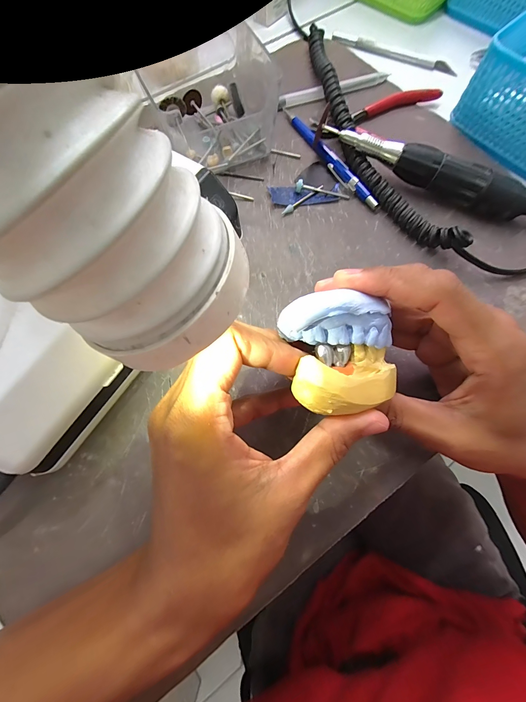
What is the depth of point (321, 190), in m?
0.249
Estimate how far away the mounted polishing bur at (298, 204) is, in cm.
25.3
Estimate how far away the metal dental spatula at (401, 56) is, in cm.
31.8
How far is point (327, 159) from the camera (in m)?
0.261
